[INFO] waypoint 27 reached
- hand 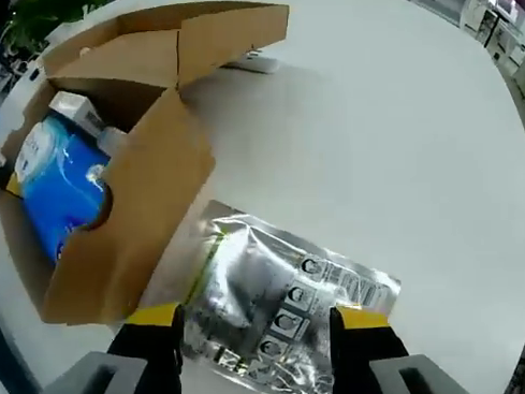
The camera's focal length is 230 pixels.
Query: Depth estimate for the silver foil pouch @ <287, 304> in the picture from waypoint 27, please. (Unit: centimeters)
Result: 14.0
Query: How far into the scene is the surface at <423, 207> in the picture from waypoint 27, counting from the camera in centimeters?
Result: 16.5
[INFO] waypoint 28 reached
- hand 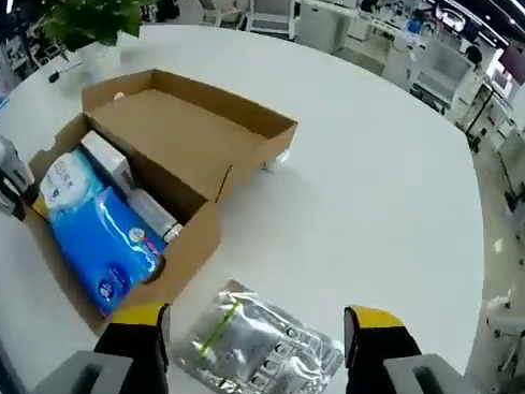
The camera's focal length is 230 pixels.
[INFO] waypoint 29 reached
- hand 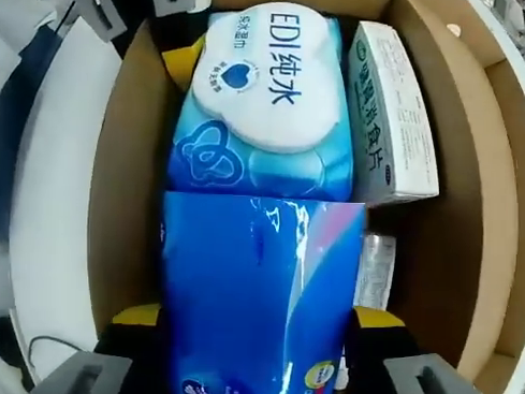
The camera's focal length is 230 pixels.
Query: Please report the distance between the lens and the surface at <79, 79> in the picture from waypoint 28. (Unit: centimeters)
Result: 52.3
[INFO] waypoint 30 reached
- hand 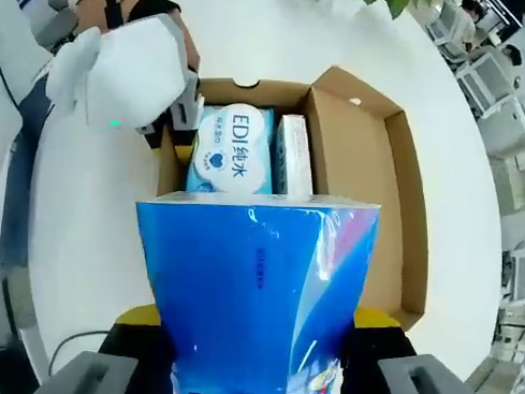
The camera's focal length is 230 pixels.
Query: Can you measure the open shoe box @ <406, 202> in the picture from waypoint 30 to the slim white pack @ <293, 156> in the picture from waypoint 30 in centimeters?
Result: 17.7
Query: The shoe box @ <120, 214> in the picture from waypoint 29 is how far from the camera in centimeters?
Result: 8.3
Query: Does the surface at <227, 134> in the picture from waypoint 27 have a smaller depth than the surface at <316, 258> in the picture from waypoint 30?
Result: no
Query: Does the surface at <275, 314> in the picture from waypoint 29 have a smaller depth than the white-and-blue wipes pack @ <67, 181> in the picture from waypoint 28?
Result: yes
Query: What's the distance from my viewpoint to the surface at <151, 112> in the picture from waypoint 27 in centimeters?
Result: 9.6
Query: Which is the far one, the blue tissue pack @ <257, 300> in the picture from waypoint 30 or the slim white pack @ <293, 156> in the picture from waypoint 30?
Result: slim white pack
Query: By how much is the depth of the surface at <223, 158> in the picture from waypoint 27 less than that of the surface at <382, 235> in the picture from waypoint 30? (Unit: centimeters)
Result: 4.8
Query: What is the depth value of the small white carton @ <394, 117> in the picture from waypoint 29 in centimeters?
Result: 9.0
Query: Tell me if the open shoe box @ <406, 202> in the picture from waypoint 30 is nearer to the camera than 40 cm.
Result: yes
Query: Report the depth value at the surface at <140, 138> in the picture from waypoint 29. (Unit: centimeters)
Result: 9.6
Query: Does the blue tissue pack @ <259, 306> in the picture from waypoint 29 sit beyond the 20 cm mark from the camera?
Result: no
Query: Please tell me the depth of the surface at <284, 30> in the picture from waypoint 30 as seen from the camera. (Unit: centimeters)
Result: 38.2
